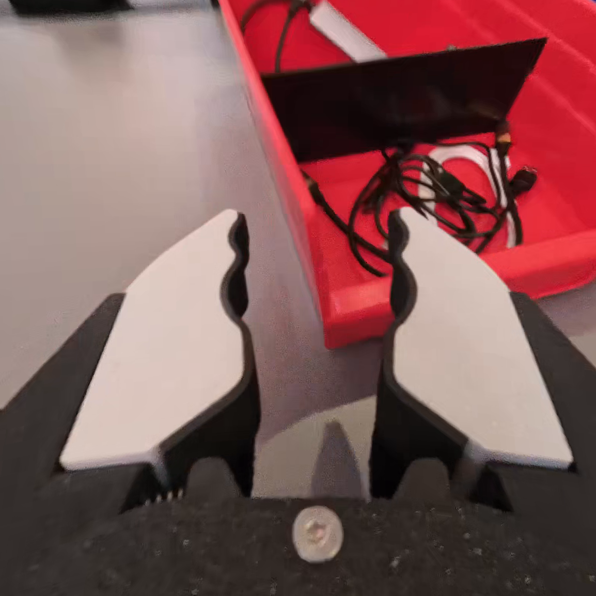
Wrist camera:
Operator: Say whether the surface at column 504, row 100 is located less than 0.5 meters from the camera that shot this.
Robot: yes
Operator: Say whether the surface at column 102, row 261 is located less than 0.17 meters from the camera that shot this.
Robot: no
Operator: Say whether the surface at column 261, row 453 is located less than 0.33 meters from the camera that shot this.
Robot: yes
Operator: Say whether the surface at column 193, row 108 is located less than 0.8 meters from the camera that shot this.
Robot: yes
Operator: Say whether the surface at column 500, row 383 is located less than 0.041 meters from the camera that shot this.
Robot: no
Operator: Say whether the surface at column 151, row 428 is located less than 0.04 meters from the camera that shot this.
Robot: no
